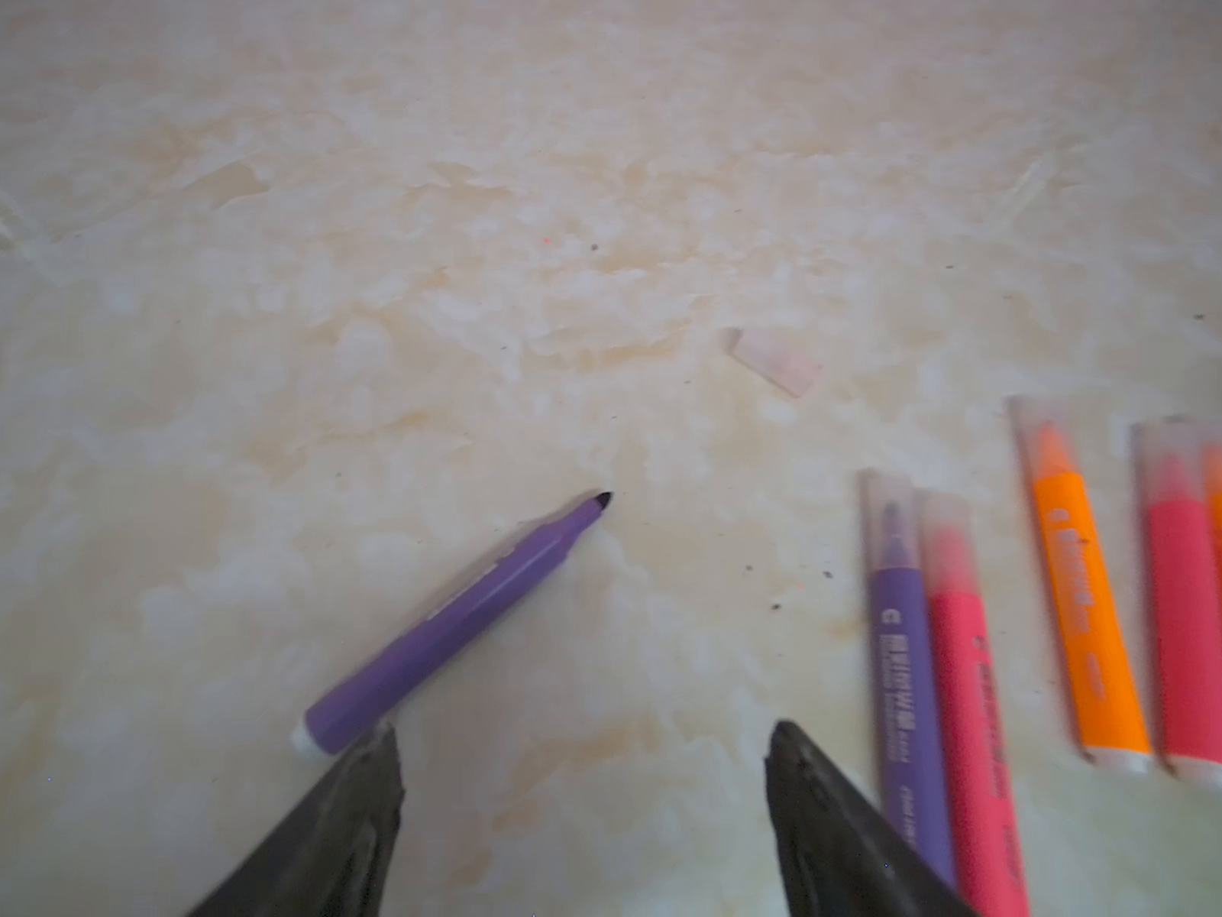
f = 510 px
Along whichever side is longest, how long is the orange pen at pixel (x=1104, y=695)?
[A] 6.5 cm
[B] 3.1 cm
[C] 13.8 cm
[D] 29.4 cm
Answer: C
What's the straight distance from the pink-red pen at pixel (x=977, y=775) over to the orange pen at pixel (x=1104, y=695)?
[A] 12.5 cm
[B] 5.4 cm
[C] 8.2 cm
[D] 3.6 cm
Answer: B
